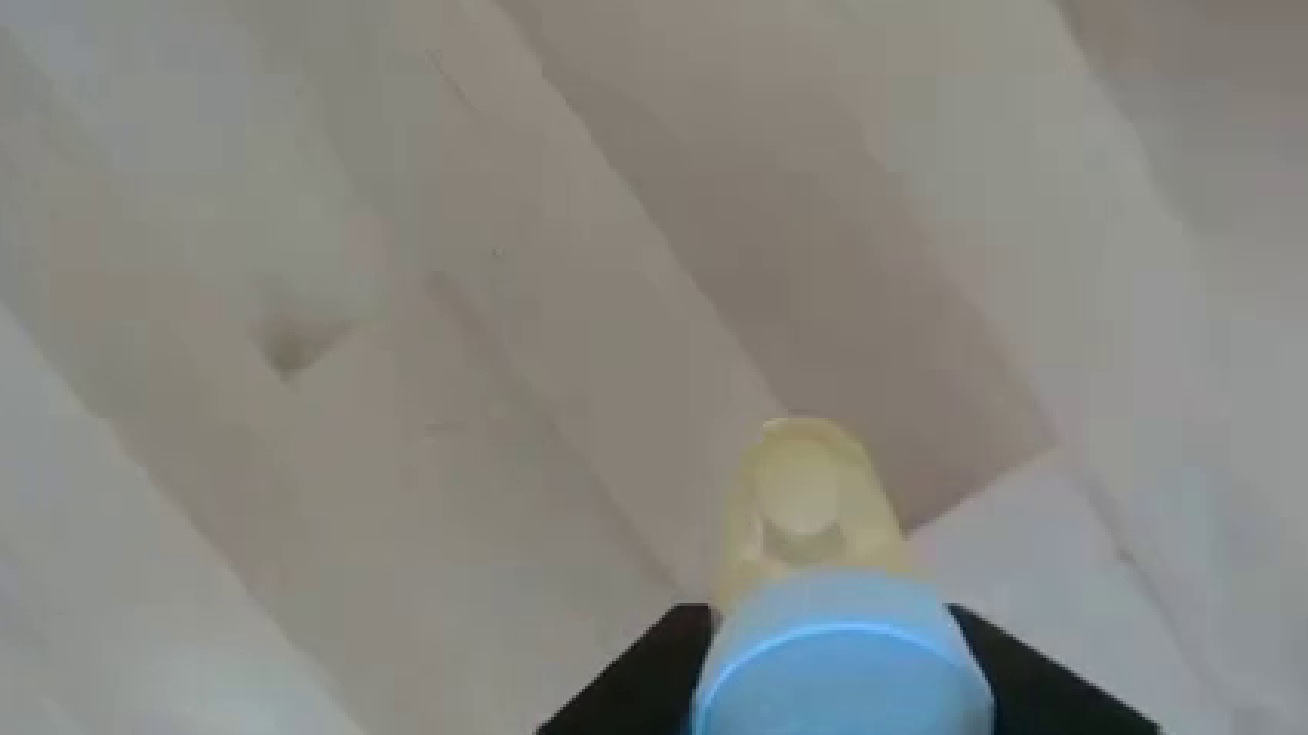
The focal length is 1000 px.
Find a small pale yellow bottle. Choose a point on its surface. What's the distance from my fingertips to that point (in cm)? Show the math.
Where the fingertips would meet: pixel (827, 646), depth ≈ 10.9 cm
Small pale yellow bottle: pixel (844, 693), depth ≈ 7.9 cm
Forward = object depth - fingertip depth = 7.9 - 10.9 = -3.0 cm
Right of the fingertips ≈ -0.1 cm
Down from the fingertips ≈ -0.1 cm
Straight-line distance = √(forward² + right² + down²) = √((-3.0)² + (-0.1)² + (-0.1)²) = 3.0 cm
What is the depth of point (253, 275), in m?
0.23
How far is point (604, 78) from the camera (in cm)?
21.2
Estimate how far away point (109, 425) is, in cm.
24.6
